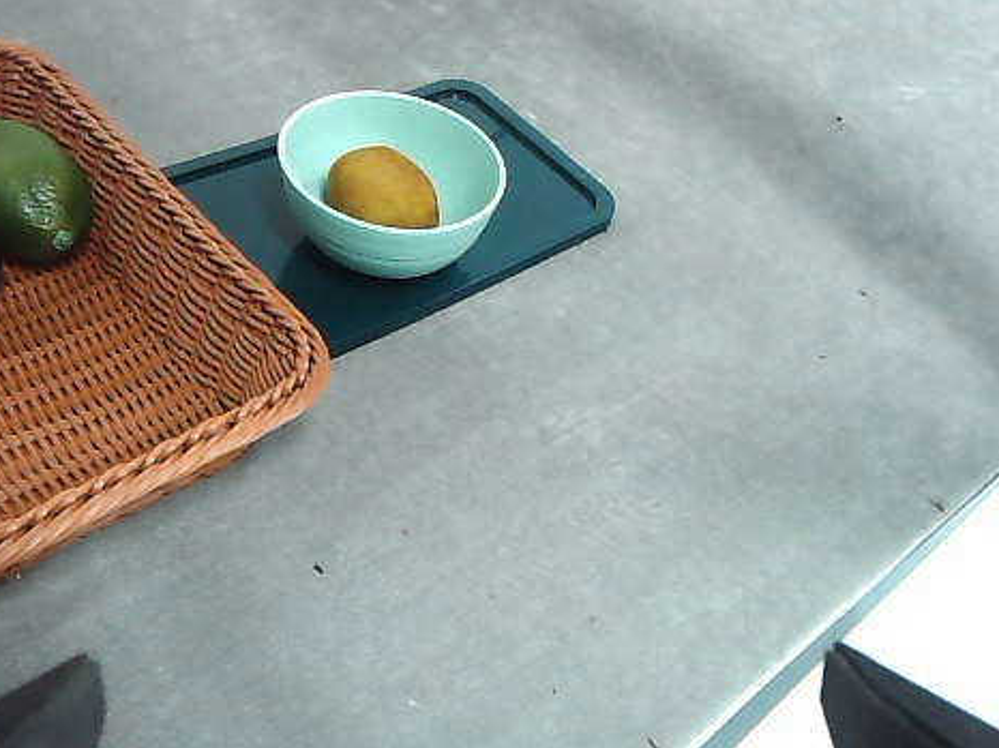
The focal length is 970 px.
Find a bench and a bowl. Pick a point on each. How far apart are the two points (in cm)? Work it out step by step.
Bench: pixel (622, 464), depth ~ 48.8 cm
Bowl: pixel (391, 249), depth ~ 50.3 cm
Gap in the image plane ~ 16.1 cm
Depth gap = 50.3 - 48.8 = 1.5 cm
Distance = sqrt(gap in the image plane**2 + depth gap**2) = sqrt(16.1**2 + 1.5**2) = 16.2 cm
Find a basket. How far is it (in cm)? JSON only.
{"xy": [22, 386], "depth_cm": 44.1}
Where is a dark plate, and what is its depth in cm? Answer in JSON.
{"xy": [537, 196], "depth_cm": 61.1}
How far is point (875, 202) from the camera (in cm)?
67.9
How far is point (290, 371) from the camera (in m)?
0.415
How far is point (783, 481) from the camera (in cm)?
50.0
